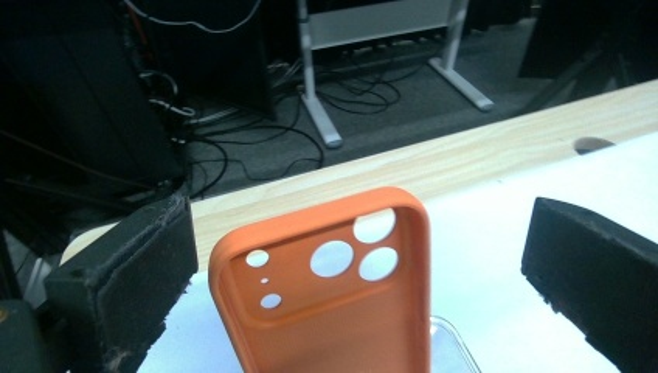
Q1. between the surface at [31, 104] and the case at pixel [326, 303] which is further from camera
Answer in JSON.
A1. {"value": "surface at [31, 104]"}

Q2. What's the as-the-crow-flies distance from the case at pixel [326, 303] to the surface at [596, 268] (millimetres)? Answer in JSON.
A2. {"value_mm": 90}

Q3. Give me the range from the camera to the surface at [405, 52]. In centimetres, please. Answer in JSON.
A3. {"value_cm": 192.8}

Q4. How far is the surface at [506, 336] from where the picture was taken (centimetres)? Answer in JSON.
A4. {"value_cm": 22.0}

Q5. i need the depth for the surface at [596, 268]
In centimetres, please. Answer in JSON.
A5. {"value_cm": 6.8}

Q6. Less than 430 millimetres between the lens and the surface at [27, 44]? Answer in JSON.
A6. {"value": false}

